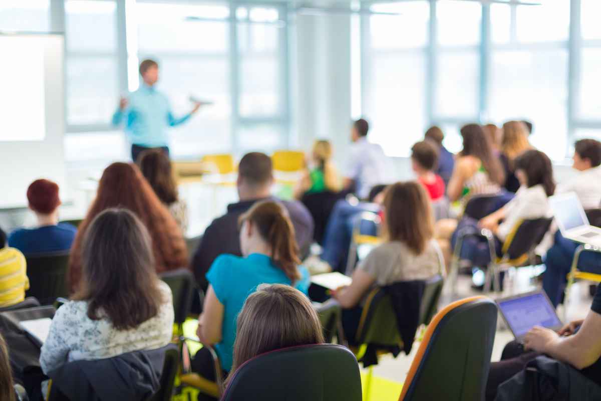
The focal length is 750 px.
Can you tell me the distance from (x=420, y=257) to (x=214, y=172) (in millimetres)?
6130

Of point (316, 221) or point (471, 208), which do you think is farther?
point (316, 221)

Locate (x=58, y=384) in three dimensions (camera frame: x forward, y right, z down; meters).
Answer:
(2.43, -0.79, 0.60)

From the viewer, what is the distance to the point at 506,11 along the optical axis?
9.42m

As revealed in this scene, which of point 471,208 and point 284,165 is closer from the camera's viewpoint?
point 471,208

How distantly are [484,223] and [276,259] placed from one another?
2.93 m

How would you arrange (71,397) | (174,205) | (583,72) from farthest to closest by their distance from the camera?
1. (583,72)
2. (174,205)
3. (71,397)

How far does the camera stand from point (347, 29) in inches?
432

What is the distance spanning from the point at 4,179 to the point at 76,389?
5.17m

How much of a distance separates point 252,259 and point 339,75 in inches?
335

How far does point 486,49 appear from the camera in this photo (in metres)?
9.66

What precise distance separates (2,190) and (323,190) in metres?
3.07

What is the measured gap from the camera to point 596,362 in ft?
8.23

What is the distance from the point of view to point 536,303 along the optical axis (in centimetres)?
310

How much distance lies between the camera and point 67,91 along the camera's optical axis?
8773mm

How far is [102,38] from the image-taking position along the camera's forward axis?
8977 mm

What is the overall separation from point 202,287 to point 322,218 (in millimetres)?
2559

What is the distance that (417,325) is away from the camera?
3.45 m

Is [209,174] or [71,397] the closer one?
[71,397]

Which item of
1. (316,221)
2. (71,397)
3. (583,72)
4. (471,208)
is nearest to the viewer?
(71,397)

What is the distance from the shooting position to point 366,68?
1123 cm

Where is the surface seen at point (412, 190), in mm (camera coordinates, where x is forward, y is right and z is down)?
(3645, 545, -50)

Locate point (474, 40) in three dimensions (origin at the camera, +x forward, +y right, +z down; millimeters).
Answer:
(9844, 2288, -2097)
